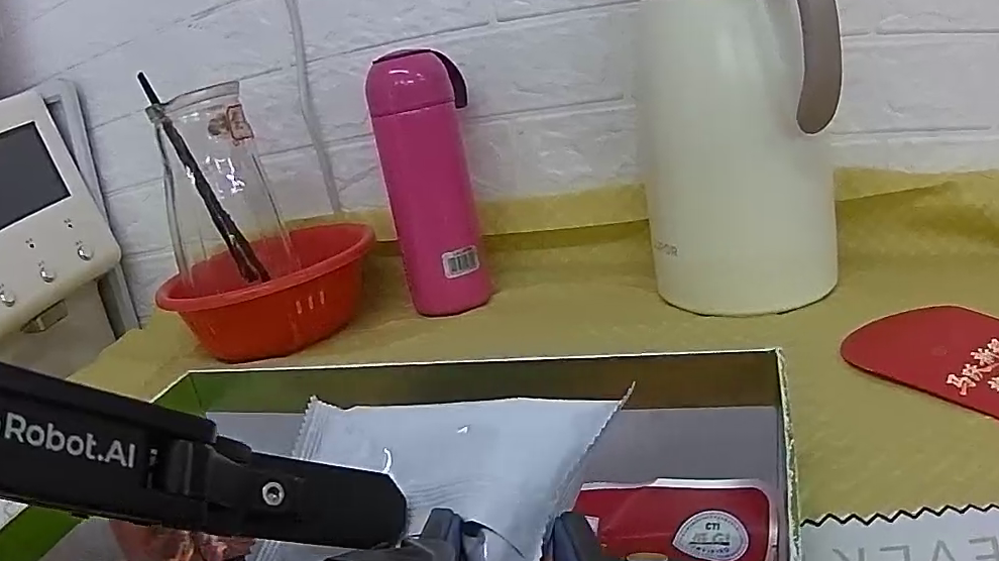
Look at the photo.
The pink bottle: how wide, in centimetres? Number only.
6.2

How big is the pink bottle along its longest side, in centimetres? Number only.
19.7

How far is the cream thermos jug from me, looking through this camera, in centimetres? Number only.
40.1

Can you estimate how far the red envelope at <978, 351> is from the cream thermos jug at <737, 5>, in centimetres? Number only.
24.2

